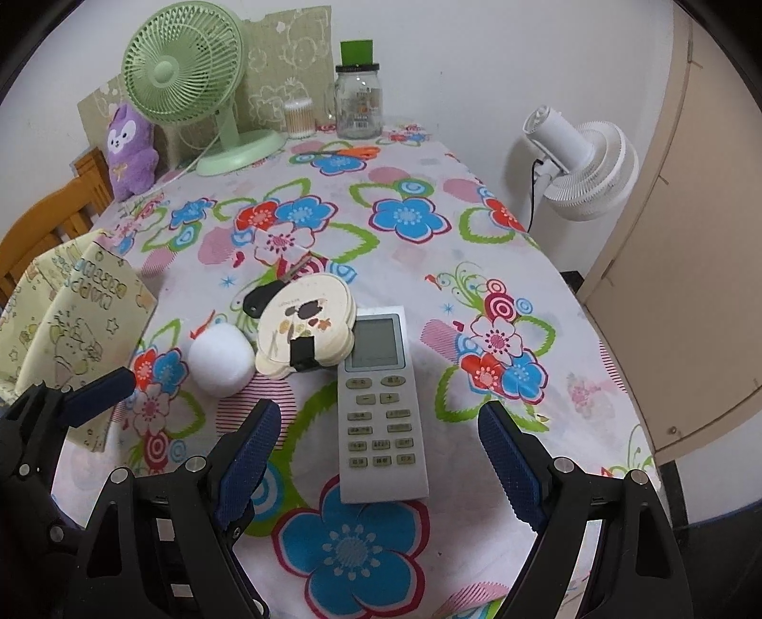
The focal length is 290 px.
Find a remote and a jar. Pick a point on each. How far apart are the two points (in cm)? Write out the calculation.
Remote: at (382, 463), depth ≈ 13.4 cm
Jar: at (355, 97), depth ≈ 36.7 cm
Difference across the image ≈ 43.7 cm
Depth difference = 36.7 − 13.4 = 23.3 cm
Total distance = √(difference across the image² + depth difference²) = √(43.7² + 23.3²) = 49.5 cm
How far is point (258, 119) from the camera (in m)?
0.461
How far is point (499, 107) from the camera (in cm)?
51.5
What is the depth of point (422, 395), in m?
0.176
